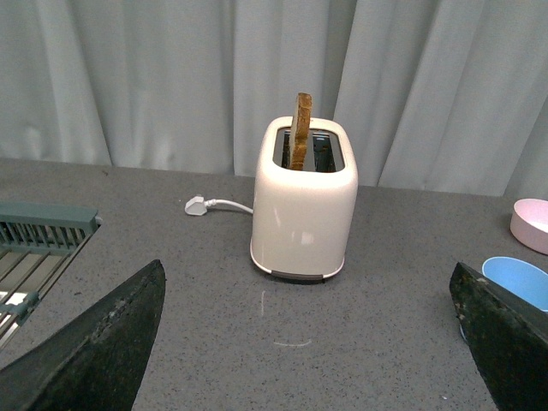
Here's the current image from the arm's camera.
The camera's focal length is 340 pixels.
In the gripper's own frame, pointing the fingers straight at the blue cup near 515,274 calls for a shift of 0.28 m right and 0.20 m down.
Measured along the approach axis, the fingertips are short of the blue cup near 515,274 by 0.23 m.
